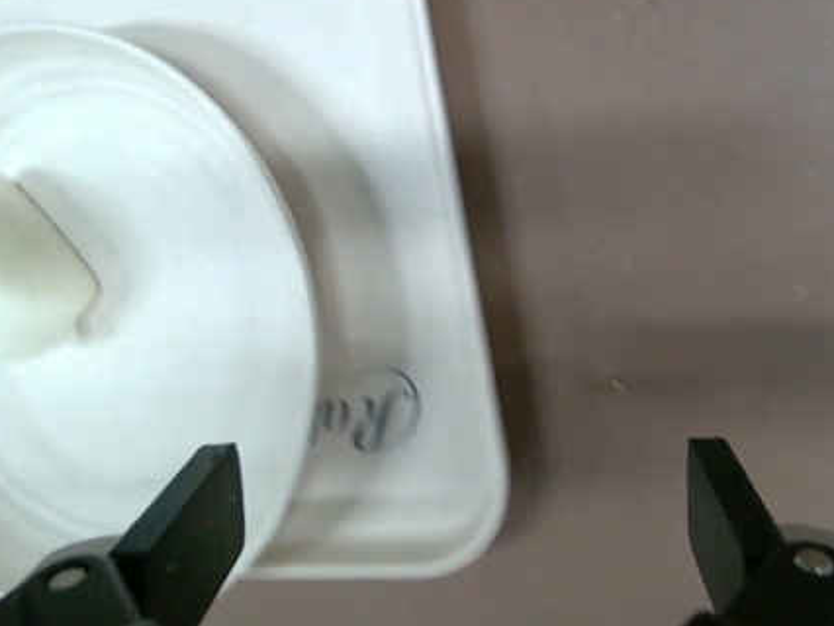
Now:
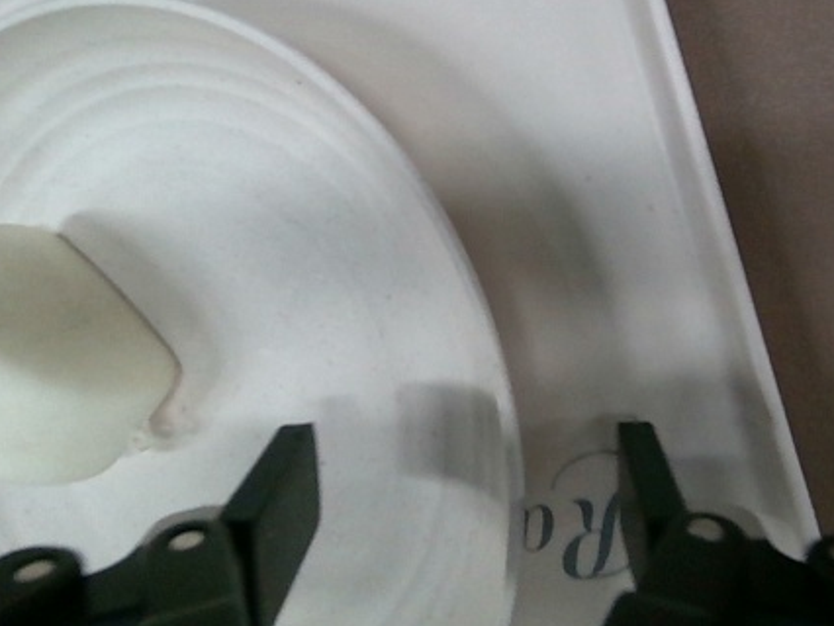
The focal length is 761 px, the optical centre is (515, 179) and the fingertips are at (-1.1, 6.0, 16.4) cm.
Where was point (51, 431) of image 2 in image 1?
[4, 324]
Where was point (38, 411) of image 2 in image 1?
out of view
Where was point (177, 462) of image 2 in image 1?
[91, 356]
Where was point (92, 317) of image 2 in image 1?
[38, 247]
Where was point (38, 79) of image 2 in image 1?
[8, 69]
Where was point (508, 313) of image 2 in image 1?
[328, 264]
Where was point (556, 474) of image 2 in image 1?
[354, 379]
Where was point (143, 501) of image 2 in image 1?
[64, 383]
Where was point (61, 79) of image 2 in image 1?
[26, 71]
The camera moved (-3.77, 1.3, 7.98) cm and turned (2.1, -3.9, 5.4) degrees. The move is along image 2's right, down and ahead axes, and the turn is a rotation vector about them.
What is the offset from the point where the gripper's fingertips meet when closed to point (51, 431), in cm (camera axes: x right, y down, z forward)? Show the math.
Match in image 1: (4, 324)
Lens distortion: small
With the camera's turn undone = (4, 324) rotated by (-2.1, 3.9, -5.4) degrees = (88, 390)
Parallax in y = 390 - 431 = -41 px
Pixels from centre = 390 - 179 = 211 px
Depth = (focal length × move down - pixels from centre × move ahead) / parallax = (761 × 1.3 - 211 × 7.98) / (-41) = (989.3 - 1683.78) / (-41) = -694.48 / (-41) = 16.9 cm
Right of the camera = (x - centre x) × depth / focal length = (51 - 515) × 16.9 / 761 = -10.3 cm
Down from the camera = (y - centre y) × depth / focal length = (431 - 179) × 16.9 / 761 = 5.6 cm
From the fingertips = (right, down, depth) - fingertips = (-10.3, 5.6, 16.9) - (-1.1, 6.0, 16.4) = (-9.2, -0.4, 0.5) cm
Between the fingers? no
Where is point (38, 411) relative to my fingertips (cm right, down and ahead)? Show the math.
Match in image 1: out of view, so can't triangulate
Depth ≈ 16.0 cm
Right of the camera ≈ -10.2 cm
Down from the camera ≈ 5.0 cm
From the fingertips = (right, down, depth) - fingertips = (-10.2, 5.0, 16.0) - (-1.1, 6.0, 16.4) = (-9.1, -1.0, -0.4) cm
Between the fingers? no
